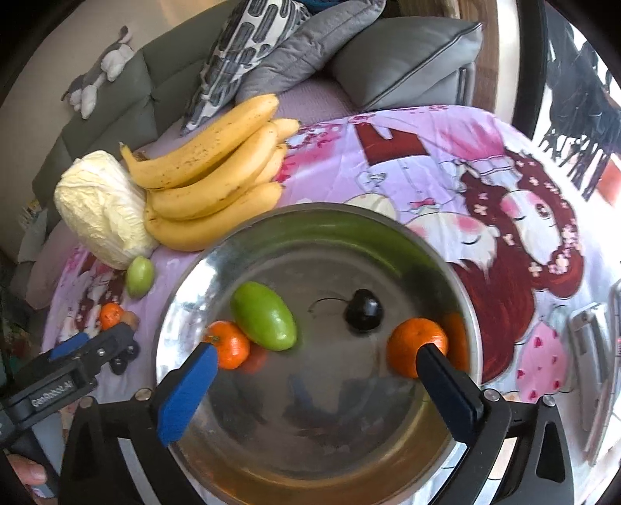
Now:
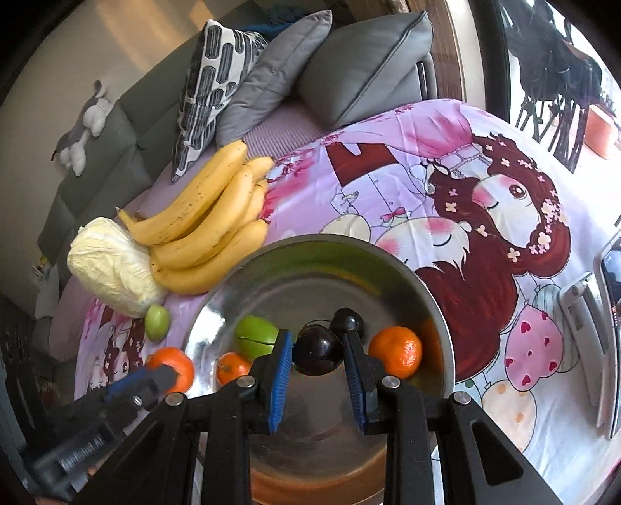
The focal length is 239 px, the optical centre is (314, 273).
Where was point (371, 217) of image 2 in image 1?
[399, 201]
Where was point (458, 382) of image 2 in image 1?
hidden
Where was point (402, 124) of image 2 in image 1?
[436, 120]
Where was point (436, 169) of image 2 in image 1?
[467, 170]
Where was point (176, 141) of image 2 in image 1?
[193, 94]
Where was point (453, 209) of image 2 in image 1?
[482, 211]
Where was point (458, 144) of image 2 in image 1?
[491, 153]
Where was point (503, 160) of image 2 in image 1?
[532, 179]
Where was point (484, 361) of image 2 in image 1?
[499, 370]
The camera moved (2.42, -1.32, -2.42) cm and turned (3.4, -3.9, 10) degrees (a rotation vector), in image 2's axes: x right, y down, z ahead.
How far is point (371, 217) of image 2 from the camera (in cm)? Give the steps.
In image 1: (399, 201)
Lens distortion: too large to triangulate
Depth by eye ≈ 23.1 cm
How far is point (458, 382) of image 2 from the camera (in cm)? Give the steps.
In image 1: hidden, so can't triangulate
Depth by eye ≈ 13.4 cm
